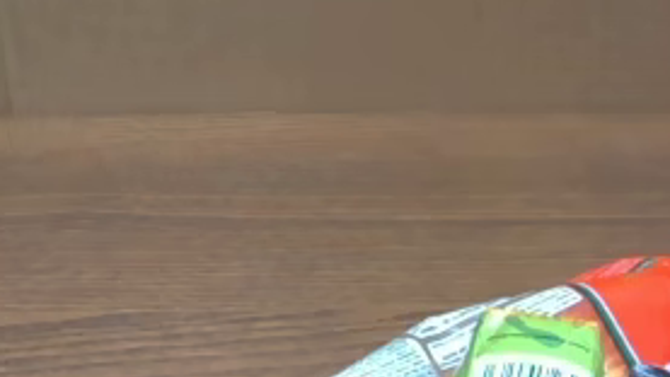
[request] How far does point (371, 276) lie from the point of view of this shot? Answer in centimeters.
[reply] Approximately 45.2 cm
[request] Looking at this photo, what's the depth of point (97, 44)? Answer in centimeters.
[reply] Approximately 59.9 cm
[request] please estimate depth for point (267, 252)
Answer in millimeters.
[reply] Approximately 463 mm
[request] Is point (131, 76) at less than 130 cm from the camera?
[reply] Yes
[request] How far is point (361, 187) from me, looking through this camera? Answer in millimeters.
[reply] Approximately 542 mm
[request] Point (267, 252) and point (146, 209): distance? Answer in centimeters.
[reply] Approximately 9.1 cm
